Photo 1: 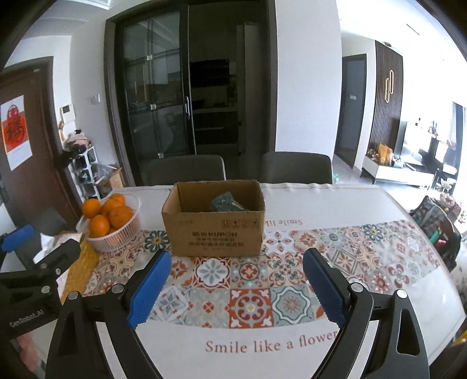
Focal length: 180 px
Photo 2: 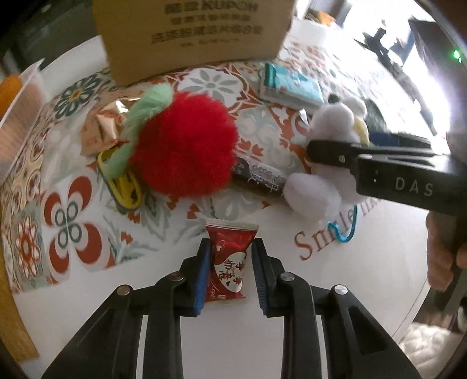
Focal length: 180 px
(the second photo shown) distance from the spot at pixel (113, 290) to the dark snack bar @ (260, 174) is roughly 15 cm
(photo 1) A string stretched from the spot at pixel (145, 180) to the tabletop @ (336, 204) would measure 185 cm.
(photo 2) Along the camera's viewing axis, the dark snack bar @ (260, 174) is 13 cm out.
